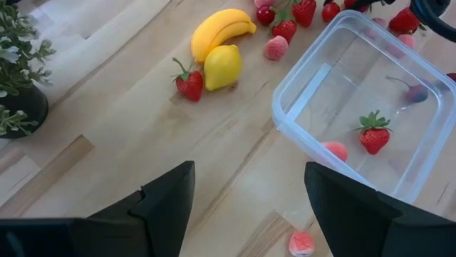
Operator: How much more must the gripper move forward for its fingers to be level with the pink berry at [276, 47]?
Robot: 21.7 centimetres
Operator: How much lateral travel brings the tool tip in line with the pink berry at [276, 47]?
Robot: Right: 4.8 centimetres
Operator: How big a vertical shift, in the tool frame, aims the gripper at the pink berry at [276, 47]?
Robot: Up: 5.5 centimetres
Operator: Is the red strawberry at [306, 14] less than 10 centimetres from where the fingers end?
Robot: No
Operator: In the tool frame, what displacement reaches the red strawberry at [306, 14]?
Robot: Right: 9.5 centimetres / up: 9.8 centimetres / forward: 25.6 centimetres
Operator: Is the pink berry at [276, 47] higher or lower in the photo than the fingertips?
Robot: Higher
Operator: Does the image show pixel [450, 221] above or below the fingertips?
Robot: Below
